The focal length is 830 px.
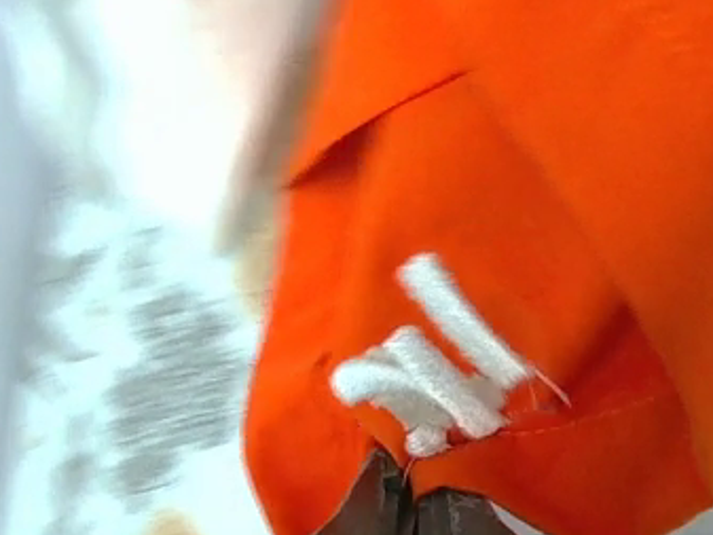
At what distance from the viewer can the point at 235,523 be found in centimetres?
23.4

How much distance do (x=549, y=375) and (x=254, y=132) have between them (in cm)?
11.8

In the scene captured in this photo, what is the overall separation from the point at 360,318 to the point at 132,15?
0.109m

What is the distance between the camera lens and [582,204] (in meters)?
0.124

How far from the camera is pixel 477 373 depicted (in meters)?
0.130

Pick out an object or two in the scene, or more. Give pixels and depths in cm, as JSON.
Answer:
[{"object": "cloth", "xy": [637, 108], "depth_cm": 12.2}]

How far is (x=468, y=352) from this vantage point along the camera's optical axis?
0.130 m

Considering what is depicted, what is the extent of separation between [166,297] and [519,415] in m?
0.154

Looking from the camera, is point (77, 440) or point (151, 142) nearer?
point (151, 142)

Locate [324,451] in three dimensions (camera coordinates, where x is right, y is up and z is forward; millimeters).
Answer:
(-6, -32, 144)

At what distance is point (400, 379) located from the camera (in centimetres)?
12.9

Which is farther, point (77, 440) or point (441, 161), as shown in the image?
point (77, 440)

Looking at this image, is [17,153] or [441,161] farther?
[17,153]

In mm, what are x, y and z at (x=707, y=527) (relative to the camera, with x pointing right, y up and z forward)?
(62, -46, 138)

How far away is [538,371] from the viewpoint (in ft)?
0.419

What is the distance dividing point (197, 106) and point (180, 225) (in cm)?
3.8

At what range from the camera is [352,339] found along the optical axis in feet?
0.456

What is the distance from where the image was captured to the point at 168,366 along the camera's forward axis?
25.7 cm
